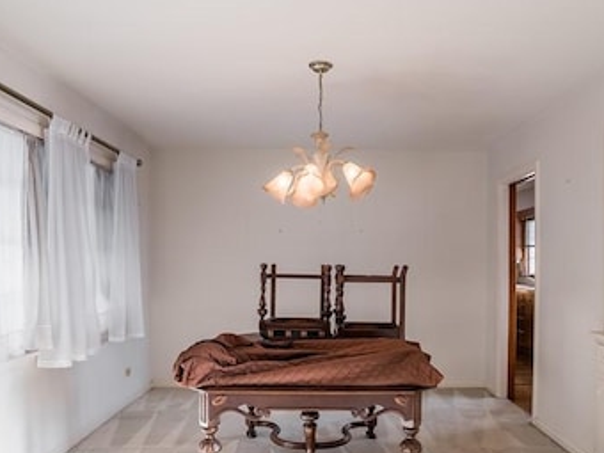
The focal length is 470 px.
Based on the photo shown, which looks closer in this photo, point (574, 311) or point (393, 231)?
point (574, 311)

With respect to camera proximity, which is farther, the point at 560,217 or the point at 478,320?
the point at 478,320

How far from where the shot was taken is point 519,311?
645 cm

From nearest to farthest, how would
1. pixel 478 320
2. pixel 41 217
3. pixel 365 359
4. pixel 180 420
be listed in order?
pixel 365 359 < pixel 41 217 < pixel 180 420 < pixel 478 320

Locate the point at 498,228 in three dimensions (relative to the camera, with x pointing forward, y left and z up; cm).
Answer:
(483, -205, -4)

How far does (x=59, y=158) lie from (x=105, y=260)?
1.14 meters

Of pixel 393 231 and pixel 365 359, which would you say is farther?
pixel 393 231

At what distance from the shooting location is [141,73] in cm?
328

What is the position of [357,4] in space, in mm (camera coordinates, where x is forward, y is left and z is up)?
(2334, -274, 1039)

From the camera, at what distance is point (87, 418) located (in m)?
3.67

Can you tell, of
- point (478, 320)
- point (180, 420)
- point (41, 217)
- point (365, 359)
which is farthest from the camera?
point (478, 320)

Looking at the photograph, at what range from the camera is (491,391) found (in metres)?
4.78

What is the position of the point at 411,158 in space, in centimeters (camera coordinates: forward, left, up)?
(527, -123, 72)

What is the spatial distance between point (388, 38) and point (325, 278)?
191cm

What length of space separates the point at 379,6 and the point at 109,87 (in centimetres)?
214

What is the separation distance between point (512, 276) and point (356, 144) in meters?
2.12

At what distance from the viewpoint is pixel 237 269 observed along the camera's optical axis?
5.27 m

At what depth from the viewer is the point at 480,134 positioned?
4614 mm

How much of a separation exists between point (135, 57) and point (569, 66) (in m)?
2.69

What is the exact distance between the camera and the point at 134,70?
3227 millimetres

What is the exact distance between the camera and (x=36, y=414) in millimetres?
3009

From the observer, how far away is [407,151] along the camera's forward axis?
528cm

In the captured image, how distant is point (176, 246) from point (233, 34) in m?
3.12
